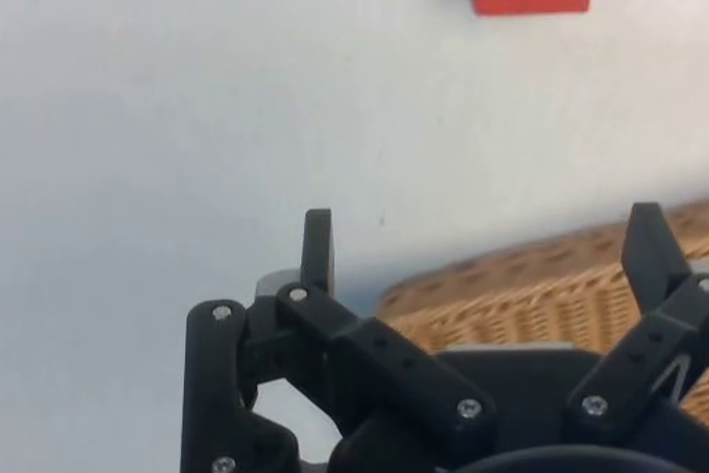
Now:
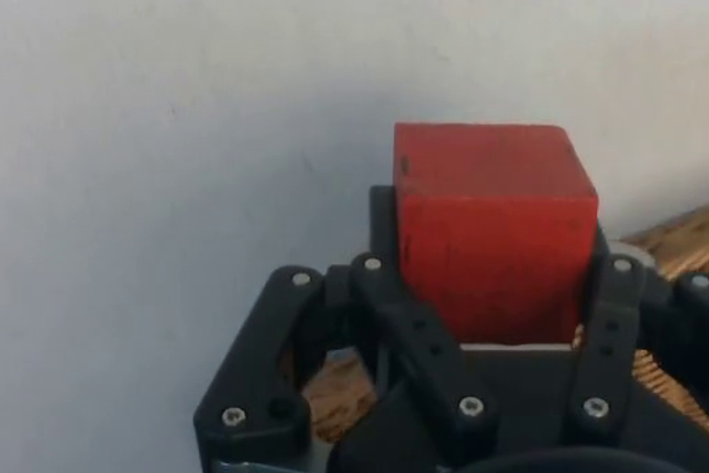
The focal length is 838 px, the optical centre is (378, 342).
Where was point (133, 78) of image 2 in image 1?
[321, 32]
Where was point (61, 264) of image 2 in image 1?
[217, 174]
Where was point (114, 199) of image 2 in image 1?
[276, 127]
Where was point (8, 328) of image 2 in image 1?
[156, 221]
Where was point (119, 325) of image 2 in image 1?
[249, 230]
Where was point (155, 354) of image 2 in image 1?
[271, 258]
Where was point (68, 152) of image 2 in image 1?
[251, 84]
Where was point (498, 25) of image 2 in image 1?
[612, 34]
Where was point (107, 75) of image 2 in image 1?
[301, 27]
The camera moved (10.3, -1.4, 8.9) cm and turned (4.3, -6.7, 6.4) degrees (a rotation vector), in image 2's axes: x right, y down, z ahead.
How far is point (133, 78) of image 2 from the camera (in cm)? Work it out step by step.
Match in image 1: (321, 32)
Lens distortion: small
Corrected for the turn = (321, 32) rotated by (-4.3, 6.7, -6.4) degrees = (389, 105)
Shift in x = 389 - 133 = 256 px
Pixels from centre = 389 - 378 = 11 px
Depth = (focal length * move right - pixels from centre * move ahead) / shift = (838 * 10.3 - 11 * 8.9) / 256 = (8631.4 - 97.9) / 256 = 8533.5 / 256 = 33.3 cm
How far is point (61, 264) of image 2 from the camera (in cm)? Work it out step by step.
Match in image 1: (217, 174)
Lens distortion: small
Corrected for the turn = (217, 174) rotated by (-4.3, 6.7, -6.4) degrees = (304, 254)
Shift in x = 304 - 61 = 243 px
Pixels from centre = 304 - 378 = -74 px
Depth = (focal length * move right - pixels from centre * move ahead) / shift = (838 * 10.3 - (-74) * 8.9) / 243 = (8631.4 - (-658.6)) / 243 = 9290 / 243 = 38.2 cm
